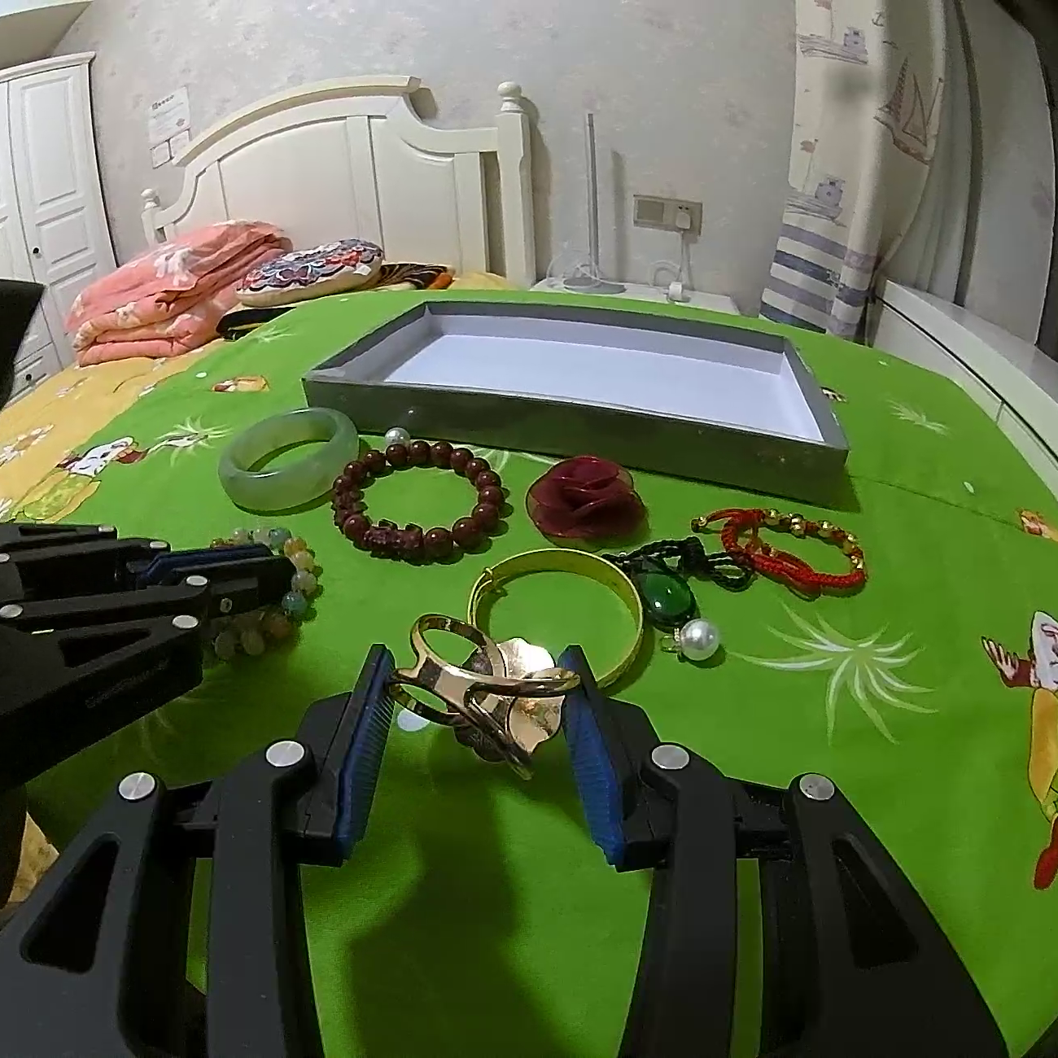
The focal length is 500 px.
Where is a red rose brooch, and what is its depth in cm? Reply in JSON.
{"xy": [585, 497], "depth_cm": 19.1}
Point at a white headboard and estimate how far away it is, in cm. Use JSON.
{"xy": [368, 180], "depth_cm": 116.1}
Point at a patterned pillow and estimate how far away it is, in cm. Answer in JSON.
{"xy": [311, 269], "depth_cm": 97.8}
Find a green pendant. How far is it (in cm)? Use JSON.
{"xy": [666, 599], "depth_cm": 16.3}
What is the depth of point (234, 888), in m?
0.047
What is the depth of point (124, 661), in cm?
9.1
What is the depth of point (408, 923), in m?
0.098
